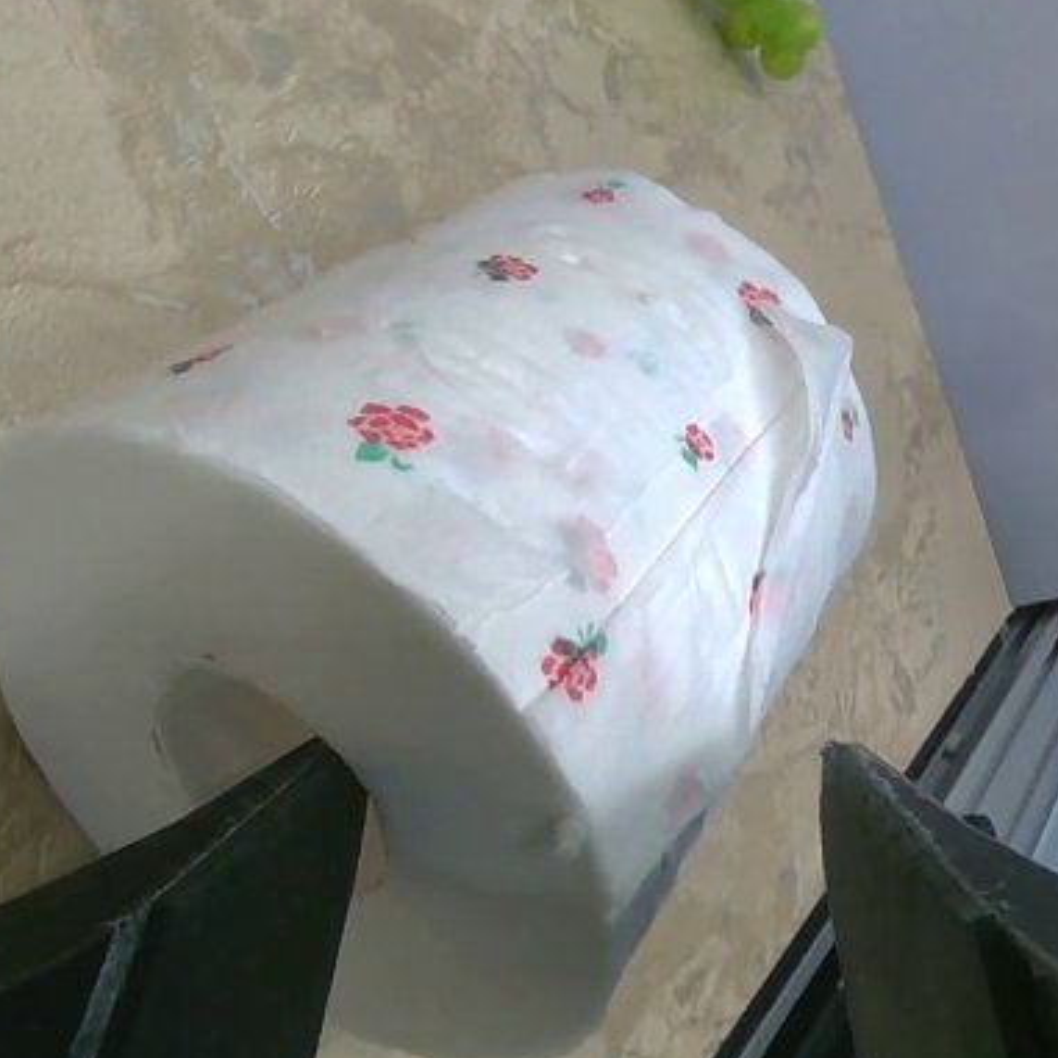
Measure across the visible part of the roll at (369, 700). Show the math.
True size ≈ 14.3 cm
Edges: (95, 837), (870, 450)
Size in the image = √((870 − 95)² + (837 − 450)²) = 866 px
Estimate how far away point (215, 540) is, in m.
0.110
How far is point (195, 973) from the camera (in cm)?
9.1
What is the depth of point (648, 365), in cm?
14.9
